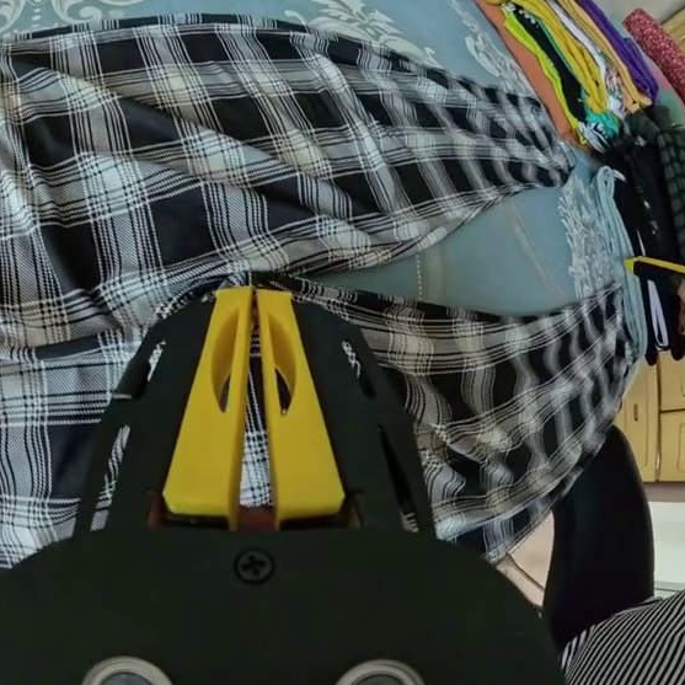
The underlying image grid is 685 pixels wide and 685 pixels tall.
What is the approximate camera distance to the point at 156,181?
20.8 cm

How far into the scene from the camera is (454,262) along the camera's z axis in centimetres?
36.4

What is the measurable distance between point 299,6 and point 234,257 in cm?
39.0

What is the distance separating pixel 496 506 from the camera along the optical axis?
343 mm

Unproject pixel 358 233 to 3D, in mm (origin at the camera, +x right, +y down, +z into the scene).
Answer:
(16, -93, 290)

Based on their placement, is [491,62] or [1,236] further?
[491,62]

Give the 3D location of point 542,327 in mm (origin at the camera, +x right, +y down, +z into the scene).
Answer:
(272, -13, 435)

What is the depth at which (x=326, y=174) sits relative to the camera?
29.3 cm

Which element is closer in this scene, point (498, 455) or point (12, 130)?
point (12, 130)

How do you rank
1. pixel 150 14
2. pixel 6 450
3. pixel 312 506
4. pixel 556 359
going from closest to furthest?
pixel 312 506, pixel 6 450, pixel 150 14, pixel 556 359

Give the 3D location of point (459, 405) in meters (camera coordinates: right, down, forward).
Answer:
(0.114, 0.061, 0.331)

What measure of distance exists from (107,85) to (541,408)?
0.582 m

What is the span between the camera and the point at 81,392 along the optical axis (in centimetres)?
17.2

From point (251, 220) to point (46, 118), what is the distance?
0.196 meters

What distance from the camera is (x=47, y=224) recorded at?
16.4cm

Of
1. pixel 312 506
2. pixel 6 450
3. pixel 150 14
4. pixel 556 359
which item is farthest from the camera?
pixel 556 359

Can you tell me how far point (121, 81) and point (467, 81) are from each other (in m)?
0.544

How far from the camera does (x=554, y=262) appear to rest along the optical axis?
1.617 ft

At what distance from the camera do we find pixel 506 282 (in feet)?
1.345

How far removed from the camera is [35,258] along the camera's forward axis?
0.163 meters

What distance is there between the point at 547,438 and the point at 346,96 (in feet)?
1.548

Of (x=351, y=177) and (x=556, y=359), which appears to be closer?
(x=351, y=177)

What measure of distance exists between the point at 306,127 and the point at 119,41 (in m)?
0.210
